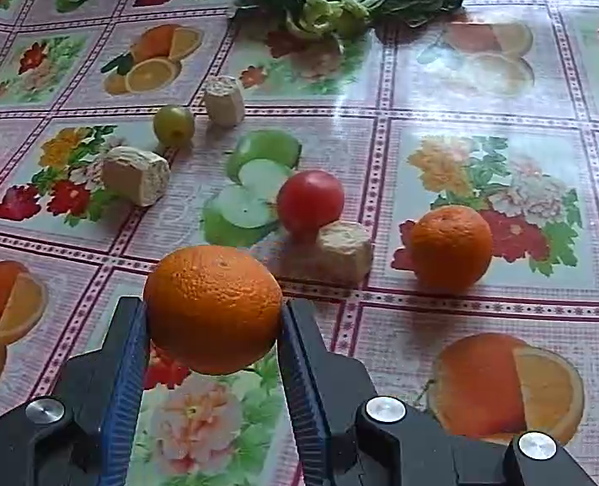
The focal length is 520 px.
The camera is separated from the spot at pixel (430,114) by 288 mm.
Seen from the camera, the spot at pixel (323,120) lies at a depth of 299 mm.
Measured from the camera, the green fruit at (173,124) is 289 mm away.
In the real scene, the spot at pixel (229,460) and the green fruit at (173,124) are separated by 191 mm, point to point.
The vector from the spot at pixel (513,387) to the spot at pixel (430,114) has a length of 165 mm.
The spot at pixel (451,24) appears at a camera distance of 333 mm.
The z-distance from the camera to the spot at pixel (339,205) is 234 mm.
